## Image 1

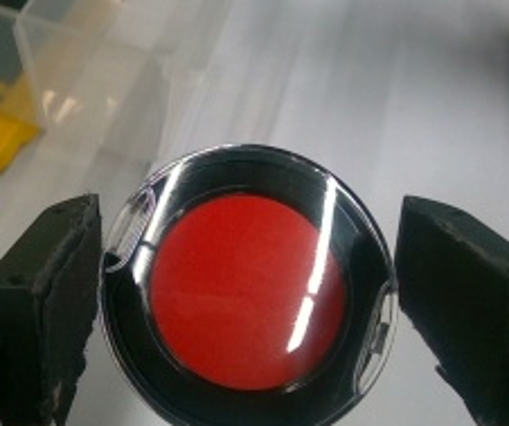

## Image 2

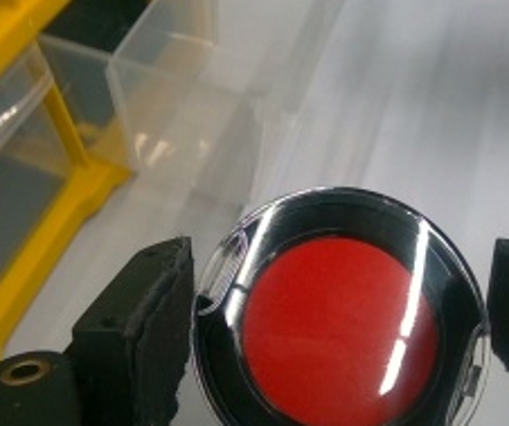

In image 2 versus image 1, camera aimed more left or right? left
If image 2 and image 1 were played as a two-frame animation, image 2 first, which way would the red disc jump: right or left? left
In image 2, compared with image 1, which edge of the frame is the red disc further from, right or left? left
